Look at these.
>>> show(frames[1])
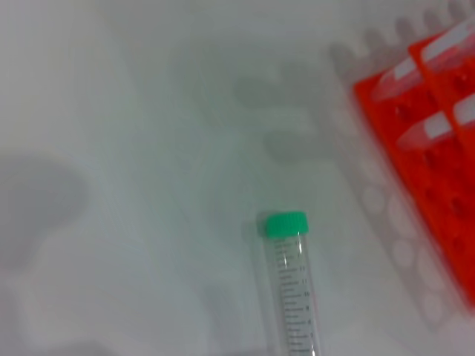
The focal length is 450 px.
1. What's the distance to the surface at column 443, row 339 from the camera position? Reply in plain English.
The depth of the surface at column 443, row 339 is 10.3 inches.
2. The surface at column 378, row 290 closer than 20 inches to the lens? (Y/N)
Y
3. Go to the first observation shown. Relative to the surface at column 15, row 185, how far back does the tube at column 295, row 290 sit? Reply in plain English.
The offset in depth of the tube at column 295, row 290 relative to the surface at column 15, row 185 is 1.6 inches.
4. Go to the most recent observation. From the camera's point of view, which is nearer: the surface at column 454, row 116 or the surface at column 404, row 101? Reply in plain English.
Of the two, the surface at column 454, row 116 and the surface at column 404, row 101, the one nearest the camera is the surface at column 454, row 116.
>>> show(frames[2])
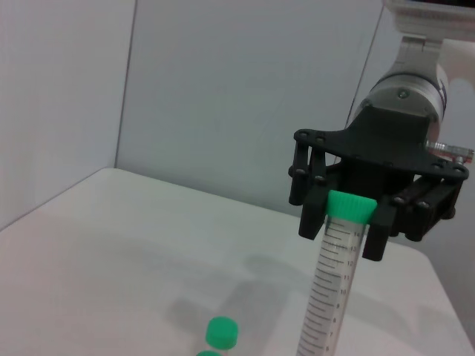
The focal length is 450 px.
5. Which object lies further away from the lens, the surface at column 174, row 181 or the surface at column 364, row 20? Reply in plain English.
Comparing the surface at column 364, row 20 and the surface at column 174, row 181, the more distant object is the surface at column 174, row 181.
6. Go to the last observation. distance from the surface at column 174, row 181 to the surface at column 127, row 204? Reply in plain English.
The actual distance between the surface at column 174, row 181 and the surface at column 127, row 204 is close to 6.3 inches.
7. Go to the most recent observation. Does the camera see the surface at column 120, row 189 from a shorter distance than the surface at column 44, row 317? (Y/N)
N
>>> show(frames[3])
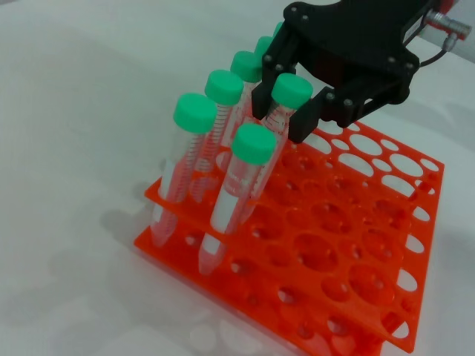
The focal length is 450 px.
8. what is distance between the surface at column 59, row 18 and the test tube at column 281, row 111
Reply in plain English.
Taking depth into account, the surface at column 59, row 18 and the test tube at column 281, row 111 are 13.2 inches apart.
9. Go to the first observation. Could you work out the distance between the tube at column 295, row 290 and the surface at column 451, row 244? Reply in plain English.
A straight line from the tube at column 295, row 290 to the surface at column 451, row 244 would be 4.7 inches long.
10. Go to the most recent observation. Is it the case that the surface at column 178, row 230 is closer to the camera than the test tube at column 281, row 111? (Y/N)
N
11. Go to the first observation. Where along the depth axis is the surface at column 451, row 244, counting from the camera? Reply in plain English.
From the lens, the surface at column 451, row 244 is about 10.9 inches away.
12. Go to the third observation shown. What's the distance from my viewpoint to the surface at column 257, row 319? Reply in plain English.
The depth of the surface at column 257, row 319 is 10.7 inches.
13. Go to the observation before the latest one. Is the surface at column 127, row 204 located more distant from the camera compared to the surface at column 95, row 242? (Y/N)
Y
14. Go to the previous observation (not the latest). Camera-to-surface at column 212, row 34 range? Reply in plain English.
In camera coordinates, the surface at column 212, row 34 has a depth of 29.7 inches.
